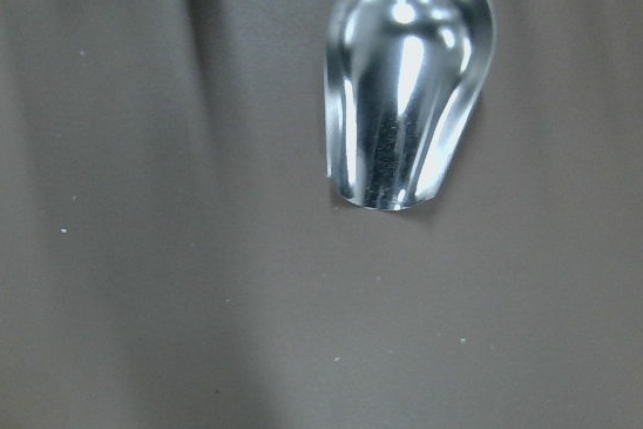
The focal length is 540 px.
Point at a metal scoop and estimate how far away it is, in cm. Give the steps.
Location: (410, 49)
Endpoints: (326, 99), (475, 99)
Apparent size = 475 − 326 = 149 px
Physical size ≈ 9.0 cm
Distance from the camera = focal length × physical size / apparent size = 540 × 9.0 / 149 = 32.6 cm
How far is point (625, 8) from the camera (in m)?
0.34
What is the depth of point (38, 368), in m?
0.37
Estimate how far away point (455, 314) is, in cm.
35.5
